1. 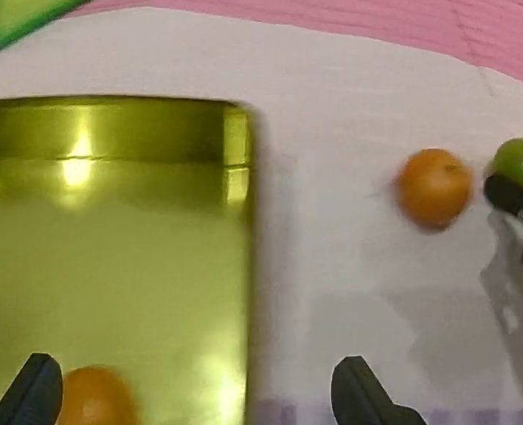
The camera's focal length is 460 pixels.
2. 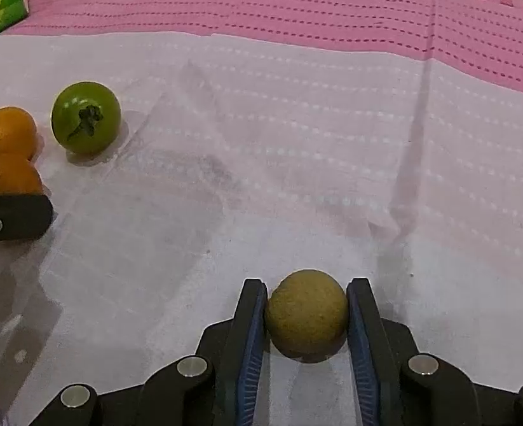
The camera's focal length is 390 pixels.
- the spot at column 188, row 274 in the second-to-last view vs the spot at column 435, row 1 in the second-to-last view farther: spot at column 435, row 1 in the second-to-last view
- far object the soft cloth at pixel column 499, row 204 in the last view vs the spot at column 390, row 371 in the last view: soft cloth at pixel column 499, row 204 in the last view
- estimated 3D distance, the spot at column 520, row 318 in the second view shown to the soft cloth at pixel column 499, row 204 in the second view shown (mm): 51
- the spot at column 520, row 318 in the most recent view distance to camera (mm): 111
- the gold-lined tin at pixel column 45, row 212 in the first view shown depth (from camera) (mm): 211
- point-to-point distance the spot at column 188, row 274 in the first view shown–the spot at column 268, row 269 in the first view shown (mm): 37
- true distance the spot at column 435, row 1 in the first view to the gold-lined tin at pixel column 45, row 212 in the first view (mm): 359
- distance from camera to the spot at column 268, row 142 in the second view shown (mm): 178
